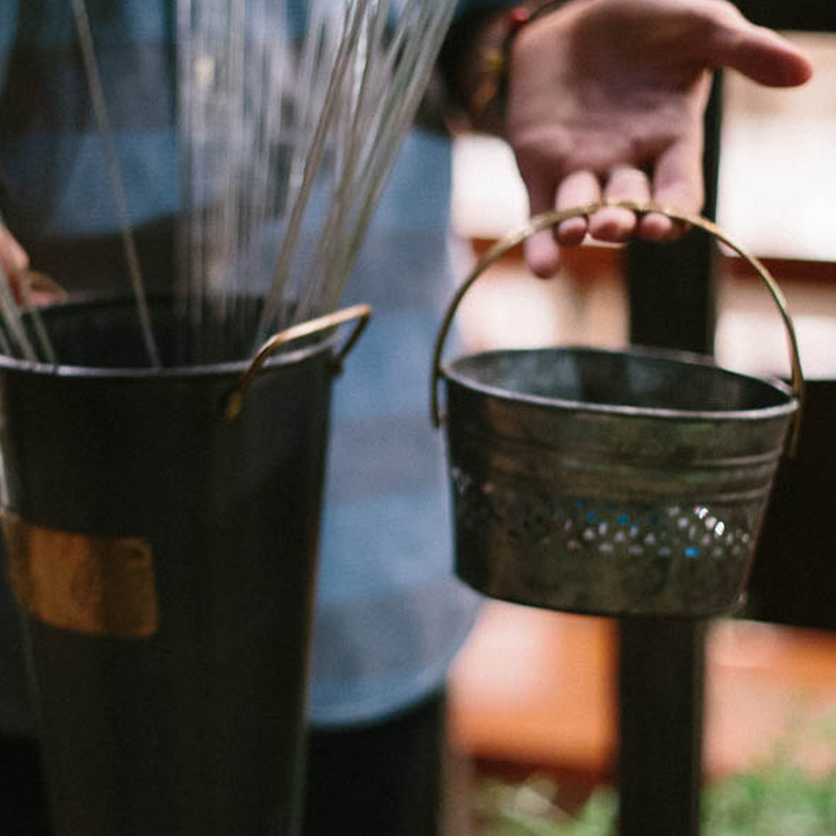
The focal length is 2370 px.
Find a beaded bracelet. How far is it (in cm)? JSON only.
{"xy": [510, 34], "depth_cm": 118.2}
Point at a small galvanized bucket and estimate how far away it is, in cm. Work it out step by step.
Location: (609, 466)
Edges: (449, 448), (771, 483)
Apparent span = √((771 − 449)² + (483 − 448)²) = 324 px
True span ≈ 13.8 cm
Depth = focal length × true span / apparent span = 2370 × 13.8 / 324 = 100.9 cm
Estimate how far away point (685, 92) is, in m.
1.069
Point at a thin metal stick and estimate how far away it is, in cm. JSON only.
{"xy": [96, 102], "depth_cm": 122.1}
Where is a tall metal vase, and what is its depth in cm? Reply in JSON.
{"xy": [167, 663], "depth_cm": 102.4}
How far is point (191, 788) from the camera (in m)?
1.044
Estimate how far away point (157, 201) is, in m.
1.247
